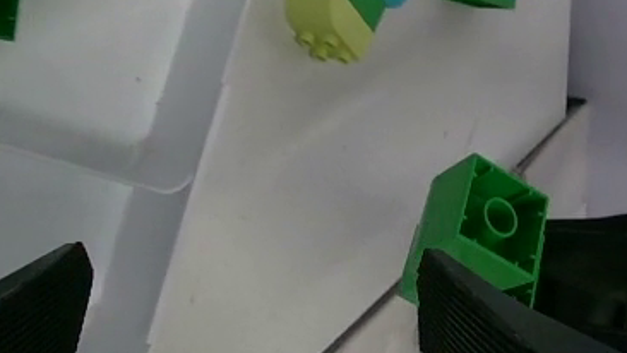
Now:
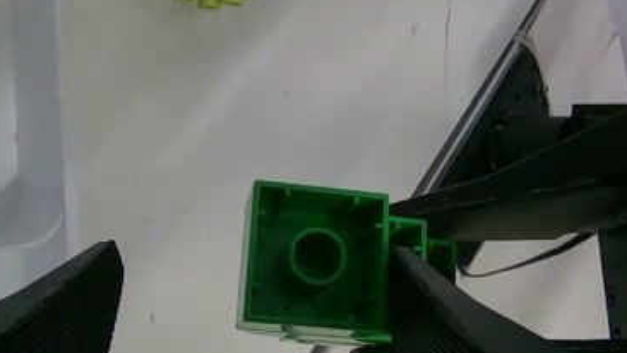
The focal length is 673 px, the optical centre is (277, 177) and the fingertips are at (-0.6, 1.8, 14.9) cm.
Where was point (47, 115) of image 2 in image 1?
[202, 94]
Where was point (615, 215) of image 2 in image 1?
out of view
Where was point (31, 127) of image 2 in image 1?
[180, 100]
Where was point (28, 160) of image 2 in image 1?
[165, 125]
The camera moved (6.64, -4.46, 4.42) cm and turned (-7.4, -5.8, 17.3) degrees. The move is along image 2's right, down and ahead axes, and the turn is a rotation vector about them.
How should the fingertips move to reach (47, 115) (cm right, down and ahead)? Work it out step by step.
In image 1: (202, 94)
Lens distortion: small
Corrected for the turn = (202, 94) rotated by (7.4, 5.8, -17.3) degrees = (234, 23)
Shift in x = 234 - 47 = 187 px
Pixels from centre = 234 - 277 = -43 px
Depth = (focal length * move right - pixels from centre * move ahead) / shift = (673 * 6.64 - (-43) * 4.42) / 187 = (4468.72 - (-190.06)) / 187 = 4658.78 / 187 = 24.9 cm
Right of the camera = (x - centre x) * depth / focal length = (47 - 277) * 24.9 / 673 = -8.5 cm
Down from the camera = (y - centre y) * depth / focal length = (115 - 177) * 24.9 / 673 = -2.3 cm
From the fingertips = (right, down, depth) - fingertips = (-8.5, -2.3, 24.9) - (-0.6, 1.8, 14.9) = (-7.9, -4.1, 10.0) cm
Is that point where the fingertips would close? no
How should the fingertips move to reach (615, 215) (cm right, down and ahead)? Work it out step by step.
In image 1: out of view, so can't triangulate
Estimated depth ≈ 17.6 cm
Right of the camera = (x - centre x) * depth / focal length = (615 - 277) * 17.6 / 673 = 8.8 cm
Down from the camera = (y - centre y) * depth / focal length = (215 - 177) * 17.6 / 673 = 1.0 cm
From the fingertips = (right, down, depth) - fingertips = (8.8, 1.0, 17.6) - (-0.6, 1.8, 14.9) = (9.4, -0.8, 2.7) cm
Is that point where the fingertips would close? no
